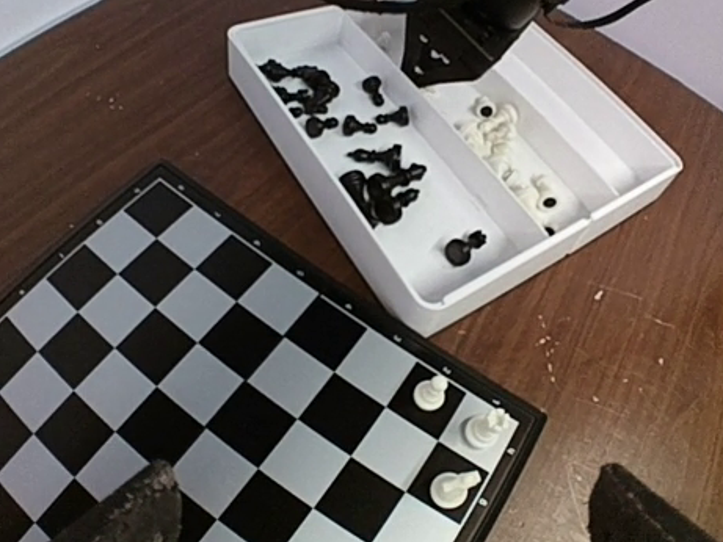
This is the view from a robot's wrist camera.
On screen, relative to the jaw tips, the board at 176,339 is higher.
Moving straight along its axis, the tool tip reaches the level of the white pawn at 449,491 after 3 in.
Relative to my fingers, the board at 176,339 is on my left.
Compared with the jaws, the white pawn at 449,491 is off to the right.
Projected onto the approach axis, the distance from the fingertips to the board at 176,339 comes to 6 in.
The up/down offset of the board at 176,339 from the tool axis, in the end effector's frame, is 3 in down.
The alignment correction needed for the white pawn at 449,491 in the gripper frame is 1 in right and 4 in down.
